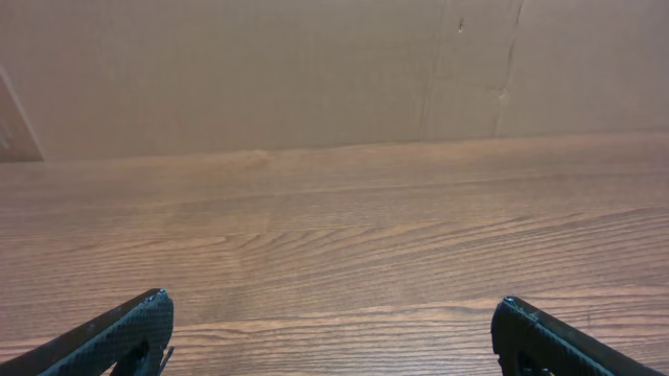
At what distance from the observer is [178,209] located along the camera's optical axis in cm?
44.5

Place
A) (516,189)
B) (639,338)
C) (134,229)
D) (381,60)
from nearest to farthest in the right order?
(639,338)
(134,229)
(516,189)
(381,60)

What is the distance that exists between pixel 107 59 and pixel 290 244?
0.417 m

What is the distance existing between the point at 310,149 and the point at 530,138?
410mm

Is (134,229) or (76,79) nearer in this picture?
(134,229)

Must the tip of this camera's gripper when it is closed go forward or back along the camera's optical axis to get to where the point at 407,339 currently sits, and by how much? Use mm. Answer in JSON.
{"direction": "forward", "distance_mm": 177}

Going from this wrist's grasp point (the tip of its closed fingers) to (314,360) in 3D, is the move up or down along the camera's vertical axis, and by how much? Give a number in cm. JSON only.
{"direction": "down", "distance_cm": 9.8}

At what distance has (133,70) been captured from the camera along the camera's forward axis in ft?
1.722

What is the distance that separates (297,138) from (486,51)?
1.169 ft

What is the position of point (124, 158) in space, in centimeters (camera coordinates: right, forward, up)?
(-36.7, 58.6, 5.4)

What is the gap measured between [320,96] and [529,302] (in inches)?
16.85

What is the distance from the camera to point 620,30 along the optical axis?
57.7 centimetres

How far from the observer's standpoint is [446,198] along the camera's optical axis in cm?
45.4

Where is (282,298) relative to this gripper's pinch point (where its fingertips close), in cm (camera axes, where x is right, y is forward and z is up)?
(-4.8, 21.8, -6.7)

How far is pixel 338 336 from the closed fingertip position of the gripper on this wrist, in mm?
201

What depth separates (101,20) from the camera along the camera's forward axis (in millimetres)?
486

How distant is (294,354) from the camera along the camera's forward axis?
0.264m

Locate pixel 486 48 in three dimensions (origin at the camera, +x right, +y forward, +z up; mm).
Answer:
(254, 569, 237)

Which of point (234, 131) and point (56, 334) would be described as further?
point (234, 131)

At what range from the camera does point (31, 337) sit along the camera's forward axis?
0.281 m

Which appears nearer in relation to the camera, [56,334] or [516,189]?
[56,334]

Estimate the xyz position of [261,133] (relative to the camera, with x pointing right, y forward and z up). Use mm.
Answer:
(-130, 599, 99)

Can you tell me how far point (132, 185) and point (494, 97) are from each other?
62.3 cm

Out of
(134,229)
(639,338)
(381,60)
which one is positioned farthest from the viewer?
(381,60)

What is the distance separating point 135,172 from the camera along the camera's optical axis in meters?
0.538

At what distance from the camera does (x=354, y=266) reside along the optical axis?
13.64 inches

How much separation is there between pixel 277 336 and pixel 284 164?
1.055ft
